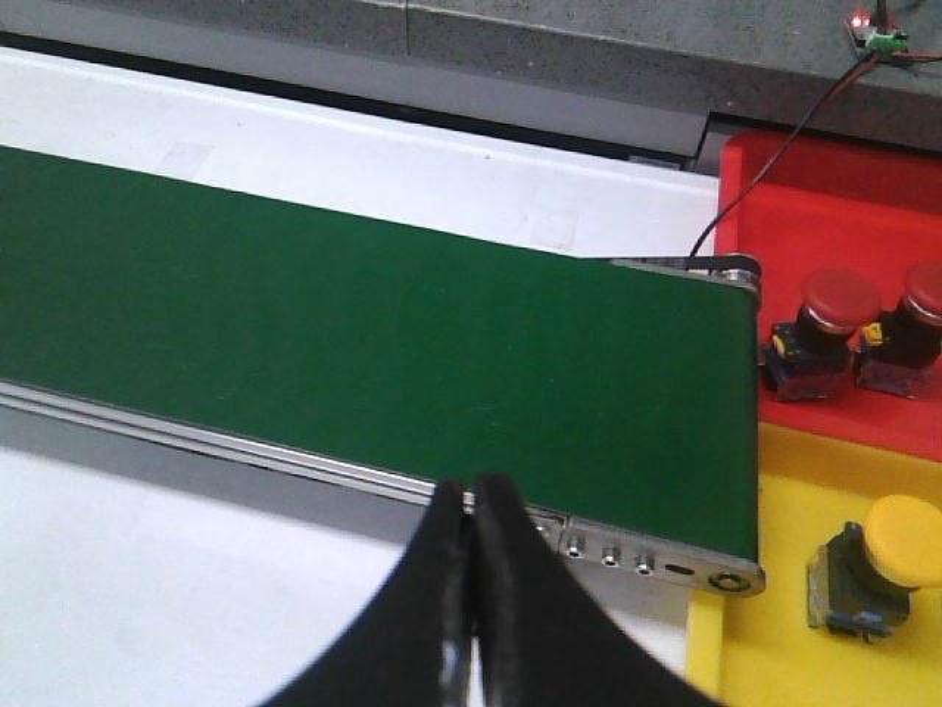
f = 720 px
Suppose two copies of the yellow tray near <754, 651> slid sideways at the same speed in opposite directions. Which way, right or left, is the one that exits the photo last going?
Left
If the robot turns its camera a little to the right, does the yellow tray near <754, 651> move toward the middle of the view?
Yes
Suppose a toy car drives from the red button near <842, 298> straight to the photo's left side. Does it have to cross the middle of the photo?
Yes
